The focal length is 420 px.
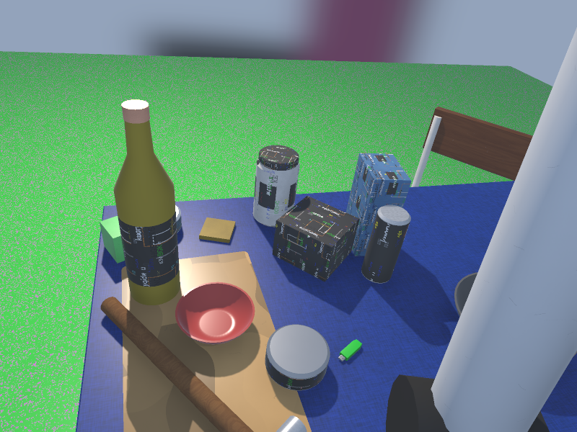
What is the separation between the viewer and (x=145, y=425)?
0.493 m

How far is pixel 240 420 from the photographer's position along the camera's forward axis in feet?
1.604

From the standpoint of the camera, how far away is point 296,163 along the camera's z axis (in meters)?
0.760

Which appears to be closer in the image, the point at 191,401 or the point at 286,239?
the point at 191,401

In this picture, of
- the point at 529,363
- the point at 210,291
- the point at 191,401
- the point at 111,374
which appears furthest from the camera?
the point at 210,291

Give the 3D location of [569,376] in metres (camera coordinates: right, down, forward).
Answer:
(0.408, 0.233, 0.615)

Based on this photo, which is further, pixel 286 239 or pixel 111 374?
pixel 286 239

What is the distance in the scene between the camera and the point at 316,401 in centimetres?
54.2

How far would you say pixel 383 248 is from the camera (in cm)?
68.1

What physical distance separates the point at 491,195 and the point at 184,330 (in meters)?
0.798

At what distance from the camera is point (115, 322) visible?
587 mm

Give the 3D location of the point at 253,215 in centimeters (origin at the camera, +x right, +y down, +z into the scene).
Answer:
(-6.9, -0.1, 83.8)

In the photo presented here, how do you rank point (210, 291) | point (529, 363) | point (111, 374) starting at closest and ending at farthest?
point (529, 363) → point (111, 374) → point (210, 291)

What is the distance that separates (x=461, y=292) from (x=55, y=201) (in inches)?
86.45

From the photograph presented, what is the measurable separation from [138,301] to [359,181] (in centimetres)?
41.8

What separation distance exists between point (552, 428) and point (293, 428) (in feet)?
1.122

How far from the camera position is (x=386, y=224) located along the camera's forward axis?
0.656m

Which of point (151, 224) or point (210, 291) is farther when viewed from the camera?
point (210, 291)

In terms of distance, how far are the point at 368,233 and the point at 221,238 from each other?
0.264 m

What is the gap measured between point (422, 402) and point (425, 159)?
147.5 cm

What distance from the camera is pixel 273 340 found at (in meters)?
0.566

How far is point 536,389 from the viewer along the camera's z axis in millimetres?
265

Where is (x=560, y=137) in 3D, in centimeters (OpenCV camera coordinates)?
(13.5, -3.9, 21.1)
